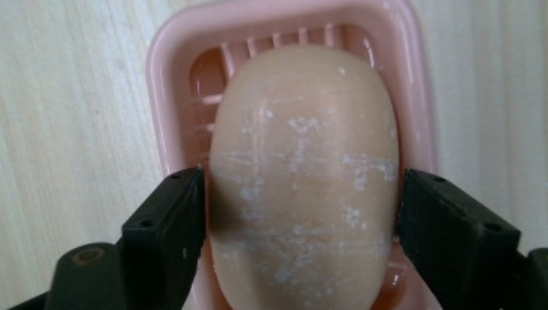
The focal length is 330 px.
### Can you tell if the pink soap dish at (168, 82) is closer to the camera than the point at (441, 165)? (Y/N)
Y.

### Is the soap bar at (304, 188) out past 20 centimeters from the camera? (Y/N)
N.

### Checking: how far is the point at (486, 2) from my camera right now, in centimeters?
Its depth is about 12.5 centimeters.

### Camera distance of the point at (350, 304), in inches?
3.8 inches or so.

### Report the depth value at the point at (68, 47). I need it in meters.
That's 0.134 meters.

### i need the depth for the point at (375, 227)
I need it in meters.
Close to 0.094 meters.

